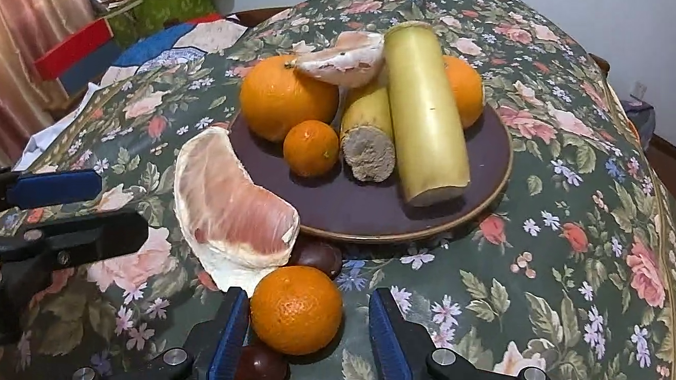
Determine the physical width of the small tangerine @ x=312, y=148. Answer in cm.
3.2 centimetres
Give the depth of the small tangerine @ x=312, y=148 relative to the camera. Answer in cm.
17.4 centimetres
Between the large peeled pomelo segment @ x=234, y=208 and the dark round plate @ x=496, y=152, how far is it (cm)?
16.0 centimetres
